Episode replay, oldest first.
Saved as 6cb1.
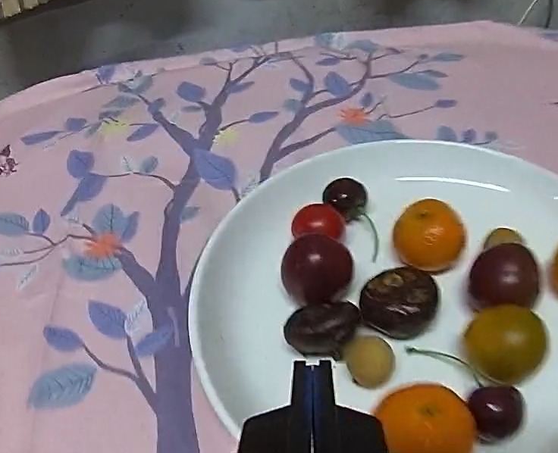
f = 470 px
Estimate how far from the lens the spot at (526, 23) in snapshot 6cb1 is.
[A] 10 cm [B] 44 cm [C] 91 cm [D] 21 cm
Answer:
C
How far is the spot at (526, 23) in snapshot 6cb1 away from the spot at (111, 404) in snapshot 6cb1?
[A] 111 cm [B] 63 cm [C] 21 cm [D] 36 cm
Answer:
A
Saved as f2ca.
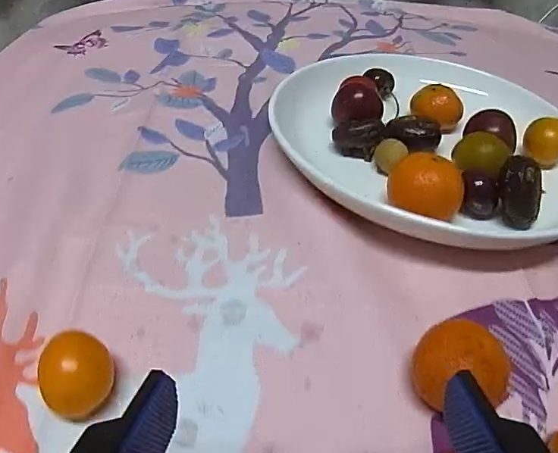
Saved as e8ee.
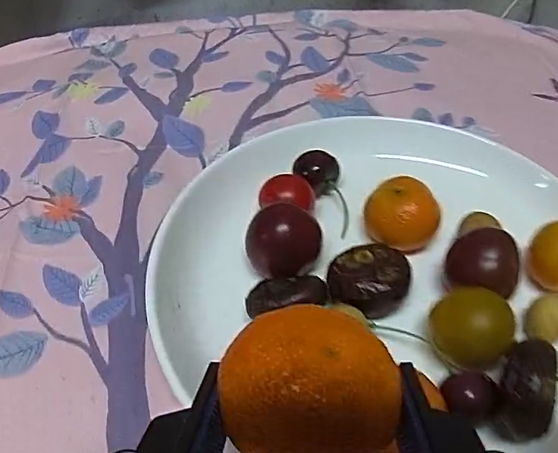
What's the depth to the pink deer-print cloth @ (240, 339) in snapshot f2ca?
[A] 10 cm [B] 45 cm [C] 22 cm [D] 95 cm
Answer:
C
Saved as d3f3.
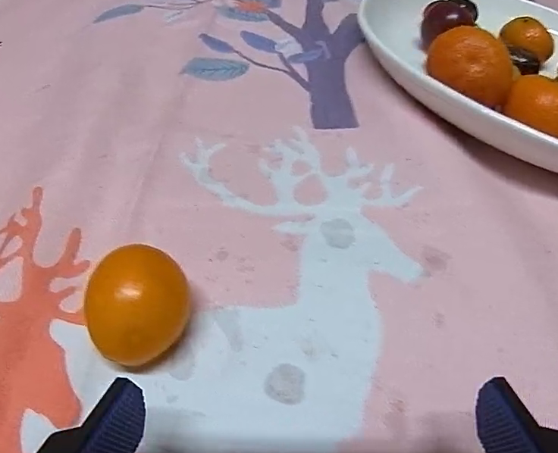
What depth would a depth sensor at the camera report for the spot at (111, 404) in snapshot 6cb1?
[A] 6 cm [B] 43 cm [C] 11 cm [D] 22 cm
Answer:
D
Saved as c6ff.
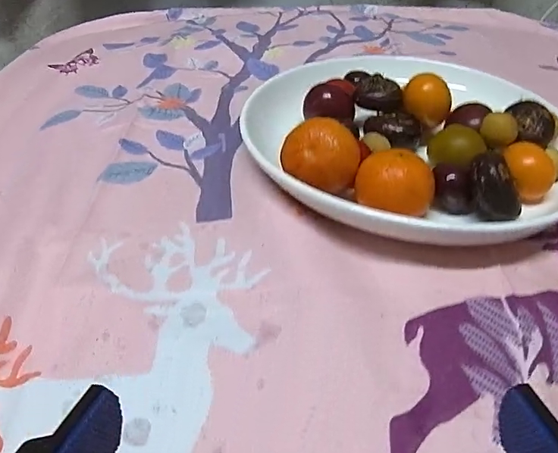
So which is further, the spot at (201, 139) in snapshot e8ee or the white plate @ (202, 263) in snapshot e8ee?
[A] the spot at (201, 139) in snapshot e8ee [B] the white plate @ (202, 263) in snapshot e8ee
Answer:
A
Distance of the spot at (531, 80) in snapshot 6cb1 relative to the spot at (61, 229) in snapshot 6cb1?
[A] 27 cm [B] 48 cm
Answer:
B
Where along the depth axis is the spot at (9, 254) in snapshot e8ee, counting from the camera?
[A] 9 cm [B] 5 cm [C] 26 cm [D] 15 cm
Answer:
C
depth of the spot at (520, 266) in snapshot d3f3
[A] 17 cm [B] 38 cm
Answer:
A
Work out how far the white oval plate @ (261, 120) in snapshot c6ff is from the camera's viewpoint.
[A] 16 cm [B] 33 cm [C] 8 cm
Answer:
B
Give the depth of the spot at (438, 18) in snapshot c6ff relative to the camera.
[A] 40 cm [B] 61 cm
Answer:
B
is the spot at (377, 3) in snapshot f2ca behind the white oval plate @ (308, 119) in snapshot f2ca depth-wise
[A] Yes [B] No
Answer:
A
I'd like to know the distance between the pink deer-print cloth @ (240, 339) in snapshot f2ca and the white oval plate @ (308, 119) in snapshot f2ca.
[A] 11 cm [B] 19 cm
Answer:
B
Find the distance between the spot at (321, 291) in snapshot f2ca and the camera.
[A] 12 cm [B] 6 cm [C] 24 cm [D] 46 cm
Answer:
C
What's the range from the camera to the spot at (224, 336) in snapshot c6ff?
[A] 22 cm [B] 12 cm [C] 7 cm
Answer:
A
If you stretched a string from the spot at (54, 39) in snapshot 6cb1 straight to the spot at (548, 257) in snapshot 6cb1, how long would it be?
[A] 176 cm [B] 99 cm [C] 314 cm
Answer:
B
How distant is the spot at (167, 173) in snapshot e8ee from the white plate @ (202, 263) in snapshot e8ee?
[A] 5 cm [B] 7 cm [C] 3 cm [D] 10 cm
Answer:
D
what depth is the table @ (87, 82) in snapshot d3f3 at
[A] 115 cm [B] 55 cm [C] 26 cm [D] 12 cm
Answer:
C
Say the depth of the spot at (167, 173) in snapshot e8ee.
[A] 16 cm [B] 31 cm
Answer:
B
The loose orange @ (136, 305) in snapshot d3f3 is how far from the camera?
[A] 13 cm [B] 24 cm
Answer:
A
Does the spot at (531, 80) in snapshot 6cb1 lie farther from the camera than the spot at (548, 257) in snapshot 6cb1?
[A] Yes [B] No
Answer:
A
